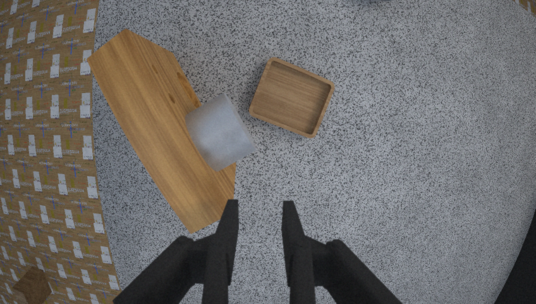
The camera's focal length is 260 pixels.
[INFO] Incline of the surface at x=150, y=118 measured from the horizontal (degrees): 0
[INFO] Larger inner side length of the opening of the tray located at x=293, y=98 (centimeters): 6.5
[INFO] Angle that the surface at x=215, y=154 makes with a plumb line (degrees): 68
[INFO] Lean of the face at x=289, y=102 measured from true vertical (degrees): 90
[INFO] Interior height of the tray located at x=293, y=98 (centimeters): 0.8
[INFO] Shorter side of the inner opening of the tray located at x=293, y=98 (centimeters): 5.5
